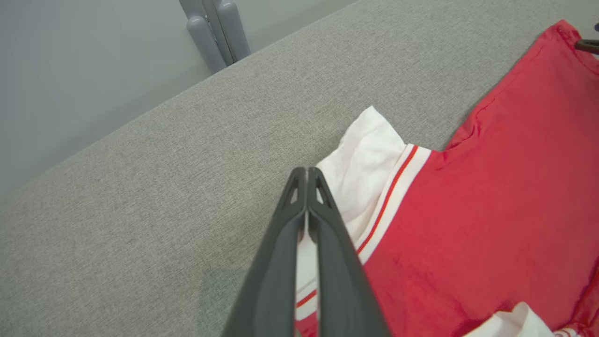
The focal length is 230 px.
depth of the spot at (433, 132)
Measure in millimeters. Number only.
209
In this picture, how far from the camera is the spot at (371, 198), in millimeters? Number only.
179
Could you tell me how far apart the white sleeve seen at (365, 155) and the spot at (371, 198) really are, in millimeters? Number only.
34
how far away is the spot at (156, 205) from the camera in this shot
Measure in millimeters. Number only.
188
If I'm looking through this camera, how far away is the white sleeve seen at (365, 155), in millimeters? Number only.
182
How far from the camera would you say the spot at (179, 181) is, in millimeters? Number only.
195
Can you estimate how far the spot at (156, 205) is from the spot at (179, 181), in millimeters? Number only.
27
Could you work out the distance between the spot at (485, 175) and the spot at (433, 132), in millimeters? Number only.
56
